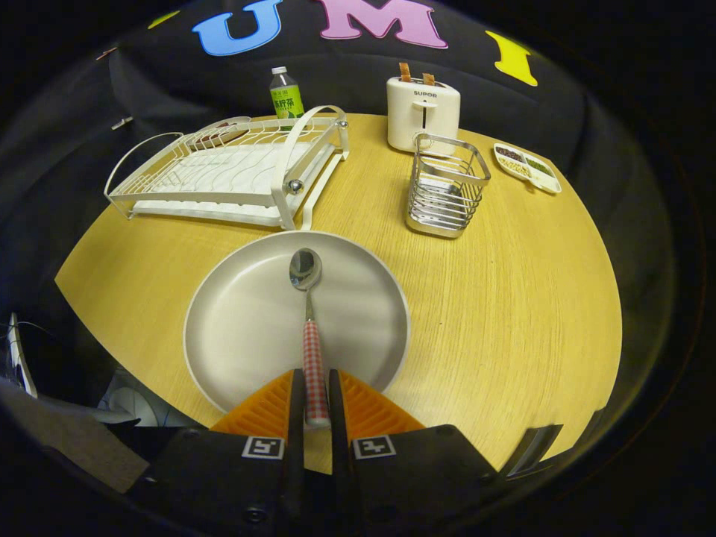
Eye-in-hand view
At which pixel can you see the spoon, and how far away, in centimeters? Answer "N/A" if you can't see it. <307, 298>, 20.3 centimetres
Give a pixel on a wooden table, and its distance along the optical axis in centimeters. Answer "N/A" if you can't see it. <506, 312>, 20.2 centimetres
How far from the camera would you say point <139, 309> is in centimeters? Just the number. 20.3
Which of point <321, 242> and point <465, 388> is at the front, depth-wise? point <465, 388>
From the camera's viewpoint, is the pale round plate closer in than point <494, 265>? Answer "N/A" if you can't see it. Yep
